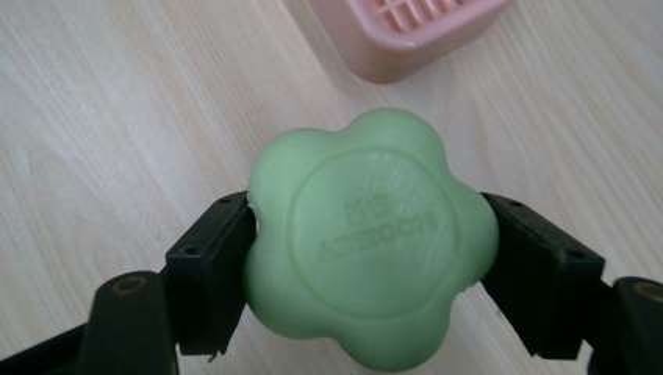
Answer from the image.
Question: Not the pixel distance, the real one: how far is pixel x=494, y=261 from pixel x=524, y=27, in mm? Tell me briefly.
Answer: Roughly 151 millimeters.

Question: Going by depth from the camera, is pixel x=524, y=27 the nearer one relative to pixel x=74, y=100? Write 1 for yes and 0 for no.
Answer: 0

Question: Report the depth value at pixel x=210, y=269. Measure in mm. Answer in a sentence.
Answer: It's about 65 millimeters away.

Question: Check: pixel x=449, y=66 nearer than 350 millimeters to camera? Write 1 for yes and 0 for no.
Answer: 1

